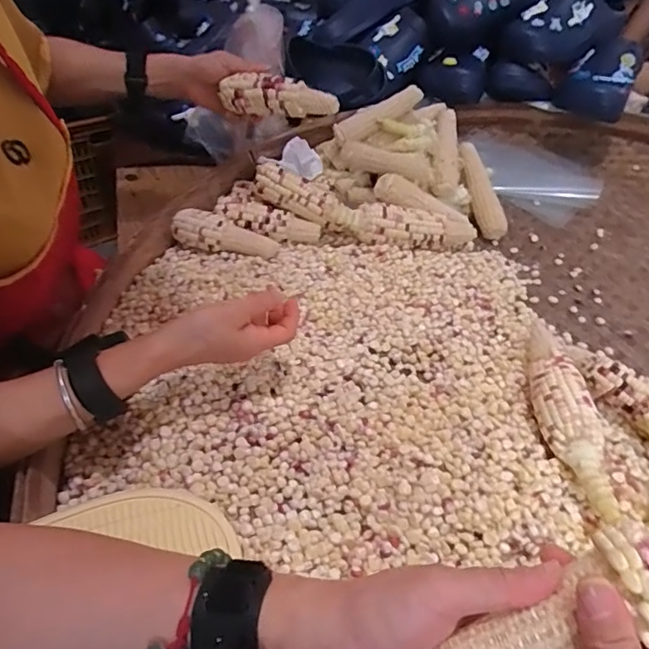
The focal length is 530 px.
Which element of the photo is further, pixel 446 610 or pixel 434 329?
pixel 434 329

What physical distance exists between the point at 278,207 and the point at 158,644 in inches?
21.33

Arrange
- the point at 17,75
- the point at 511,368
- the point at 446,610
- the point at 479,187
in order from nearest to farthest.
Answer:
1. the point at 446,610
2. the point at 17,75
3. the point at 511,368
4. the point at 479,187

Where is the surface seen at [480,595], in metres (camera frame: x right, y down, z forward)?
(0.075, 0.130, 0.255)

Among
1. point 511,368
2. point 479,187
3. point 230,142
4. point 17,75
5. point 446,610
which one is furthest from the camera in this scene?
point 230,142

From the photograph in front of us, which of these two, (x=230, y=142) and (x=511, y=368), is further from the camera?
(x=230, y=142)

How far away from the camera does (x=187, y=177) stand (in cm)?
88.0

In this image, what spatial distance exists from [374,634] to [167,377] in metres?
0.331

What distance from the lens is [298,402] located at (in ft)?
1.681

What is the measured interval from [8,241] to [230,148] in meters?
0.551

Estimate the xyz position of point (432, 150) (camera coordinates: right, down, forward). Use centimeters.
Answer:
(15.6, -25.0, 76.4)

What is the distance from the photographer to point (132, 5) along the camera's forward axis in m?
1.313

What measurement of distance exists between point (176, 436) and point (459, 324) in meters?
0.337

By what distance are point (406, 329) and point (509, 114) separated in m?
0.587

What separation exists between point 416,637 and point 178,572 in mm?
130

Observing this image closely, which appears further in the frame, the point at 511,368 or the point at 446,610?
the point at 511,368

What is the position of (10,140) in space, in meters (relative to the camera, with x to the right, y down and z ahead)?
(-0.256, -0.150, 0.433)

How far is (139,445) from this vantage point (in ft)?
1.542

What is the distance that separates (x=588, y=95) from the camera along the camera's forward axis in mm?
898

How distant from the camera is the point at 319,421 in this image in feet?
1.644

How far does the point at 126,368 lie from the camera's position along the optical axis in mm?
425

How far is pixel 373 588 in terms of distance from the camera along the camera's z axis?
10.52 inches

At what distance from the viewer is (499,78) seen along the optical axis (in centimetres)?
95.0
